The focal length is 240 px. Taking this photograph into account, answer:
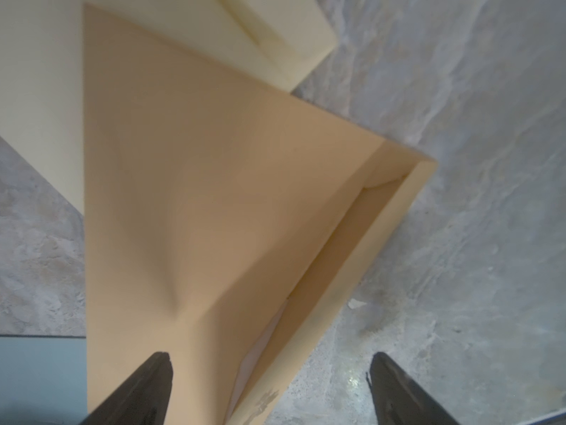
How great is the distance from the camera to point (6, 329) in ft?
0.448

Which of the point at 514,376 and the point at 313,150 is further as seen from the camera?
the point at 514,376

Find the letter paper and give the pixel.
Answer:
[260,346]

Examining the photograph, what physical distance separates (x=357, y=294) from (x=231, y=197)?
63mm

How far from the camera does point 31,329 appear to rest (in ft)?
0.438

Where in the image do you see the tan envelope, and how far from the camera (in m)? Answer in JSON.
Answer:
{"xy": [196, 191], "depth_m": 0.087}

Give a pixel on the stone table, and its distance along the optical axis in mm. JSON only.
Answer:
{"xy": [490, 183], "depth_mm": 78}

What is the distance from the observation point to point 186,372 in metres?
0.130

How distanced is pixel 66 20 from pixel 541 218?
0.157 metres

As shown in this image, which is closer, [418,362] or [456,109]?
[456,109]

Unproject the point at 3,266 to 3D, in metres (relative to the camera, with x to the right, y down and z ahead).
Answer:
(-0.149, 0.026, 0.115)

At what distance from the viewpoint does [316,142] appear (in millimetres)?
77

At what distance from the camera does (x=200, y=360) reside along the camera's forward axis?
12.4cm

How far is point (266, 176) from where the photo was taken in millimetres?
83

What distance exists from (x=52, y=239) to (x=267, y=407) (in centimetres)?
13.6

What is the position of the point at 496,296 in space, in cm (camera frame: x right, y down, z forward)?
(7.9, 2.9, 9.2)

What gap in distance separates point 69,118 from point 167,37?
0.155 ft

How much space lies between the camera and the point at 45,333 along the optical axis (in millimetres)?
133

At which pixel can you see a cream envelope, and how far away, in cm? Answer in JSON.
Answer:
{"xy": [12, 92], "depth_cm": 8.0}

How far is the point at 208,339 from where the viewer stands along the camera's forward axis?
11.7 cm

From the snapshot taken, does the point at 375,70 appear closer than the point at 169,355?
Yes
